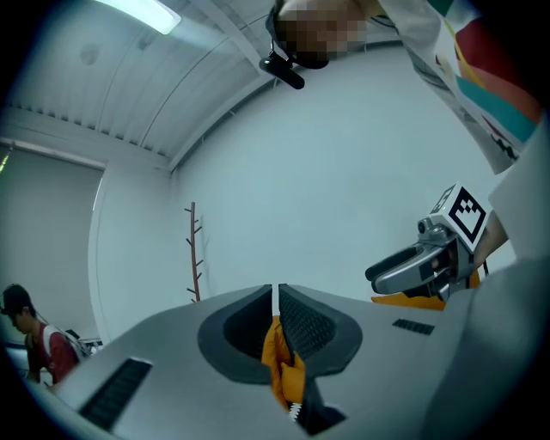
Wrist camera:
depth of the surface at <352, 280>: The depth of the surface at <352, 280> is 60.0 centimetres.
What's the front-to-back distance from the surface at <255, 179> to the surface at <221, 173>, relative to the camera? Along the optical axis, the surface at <221, 173> lies beyond the surface at <255, 179> by 22.3 centimetres.
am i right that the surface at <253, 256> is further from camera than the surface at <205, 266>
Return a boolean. false
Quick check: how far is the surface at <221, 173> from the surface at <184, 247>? Measured point to point, the surface at <221, 173> and the surface at <184, 247> are 99.3 centimetres apart.
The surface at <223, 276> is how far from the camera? The surface at <223, 276> is at a depth of 101.5 centimetres.
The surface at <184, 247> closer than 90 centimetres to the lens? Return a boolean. false
